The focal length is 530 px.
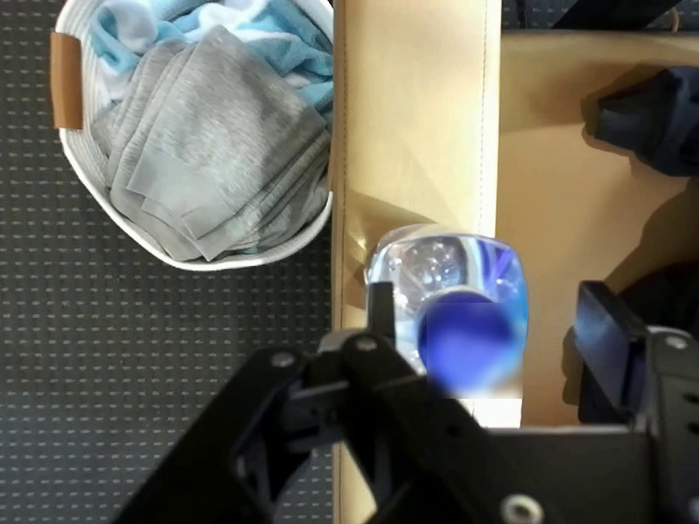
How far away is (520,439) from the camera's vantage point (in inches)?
3.68

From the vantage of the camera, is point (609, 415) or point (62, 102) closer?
point (609, 415)

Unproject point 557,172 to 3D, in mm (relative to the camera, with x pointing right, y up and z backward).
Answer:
(218, 94, -544)

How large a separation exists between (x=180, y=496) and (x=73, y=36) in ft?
2.521

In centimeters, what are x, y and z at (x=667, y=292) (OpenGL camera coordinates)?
(31.0, -3.0, -49.7)

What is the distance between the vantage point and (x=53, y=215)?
1.044 metres

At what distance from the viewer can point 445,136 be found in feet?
1.080

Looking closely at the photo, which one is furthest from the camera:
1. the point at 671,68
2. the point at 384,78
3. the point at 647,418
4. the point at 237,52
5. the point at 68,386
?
the point at 68,386

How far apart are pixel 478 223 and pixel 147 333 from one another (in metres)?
0.877

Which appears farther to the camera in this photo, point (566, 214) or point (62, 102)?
point (62, 102)

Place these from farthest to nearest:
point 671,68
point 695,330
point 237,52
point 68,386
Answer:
point 68,386
point 237,52
point 671,68
point 695,330

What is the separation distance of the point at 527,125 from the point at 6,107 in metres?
0.950

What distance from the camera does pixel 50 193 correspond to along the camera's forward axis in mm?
1040

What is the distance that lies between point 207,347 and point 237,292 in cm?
12.3

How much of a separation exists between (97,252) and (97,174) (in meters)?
0.369

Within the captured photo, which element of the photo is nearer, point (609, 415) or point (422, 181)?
point (422, 181)

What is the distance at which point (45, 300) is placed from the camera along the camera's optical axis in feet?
3.482

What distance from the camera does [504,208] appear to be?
562mm

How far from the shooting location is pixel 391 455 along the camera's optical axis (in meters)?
0.101

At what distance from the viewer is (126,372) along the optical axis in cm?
107.1

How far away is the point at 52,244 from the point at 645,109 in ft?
3.317

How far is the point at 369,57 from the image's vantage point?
0.326 meters

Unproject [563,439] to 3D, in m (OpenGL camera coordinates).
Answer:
(0.038, -0.032, -0.093)
